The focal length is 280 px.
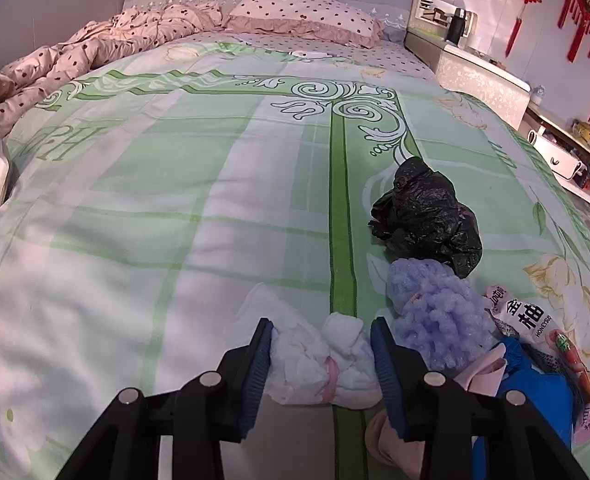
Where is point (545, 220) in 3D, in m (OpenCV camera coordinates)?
(0.267, -0.026, 0.215)

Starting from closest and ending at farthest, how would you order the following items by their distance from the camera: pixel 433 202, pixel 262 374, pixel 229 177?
pixel 262 374 → pixel 433 202 → pixel 229 177

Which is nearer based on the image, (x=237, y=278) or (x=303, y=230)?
(x=237, y=278)

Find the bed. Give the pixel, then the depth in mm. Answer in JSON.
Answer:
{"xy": [147, 212], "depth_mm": 194}

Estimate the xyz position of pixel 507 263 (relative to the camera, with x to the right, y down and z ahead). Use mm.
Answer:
(171, 17, 181)

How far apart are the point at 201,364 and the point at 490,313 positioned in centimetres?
16.9

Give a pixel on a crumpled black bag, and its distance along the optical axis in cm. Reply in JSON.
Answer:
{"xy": [428, 216], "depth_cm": 15.2}

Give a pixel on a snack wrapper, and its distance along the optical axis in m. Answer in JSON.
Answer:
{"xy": [524, 317], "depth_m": 0.128}

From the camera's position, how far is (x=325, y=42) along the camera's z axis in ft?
3.577

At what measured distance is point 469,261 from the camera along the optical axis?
0.490 feet

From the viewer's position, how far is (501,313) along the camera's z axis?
0.443ft

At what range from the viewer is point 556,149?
4.145 feet

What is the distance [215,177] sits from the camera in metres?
0.225

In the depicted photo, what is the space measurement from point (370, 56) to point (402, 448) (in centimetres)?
116.8

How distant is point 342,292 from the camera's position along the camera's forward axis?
167 mm

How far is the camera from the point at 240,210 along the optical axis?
20.3 centimetres

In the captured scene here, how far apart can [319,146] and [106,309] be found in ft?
0.767

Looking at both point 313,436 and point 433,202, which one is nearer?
point 313,436

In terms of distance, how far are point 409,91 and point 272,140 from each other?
0.992 ft

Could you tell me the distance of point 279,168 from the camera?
24.2 centimetres
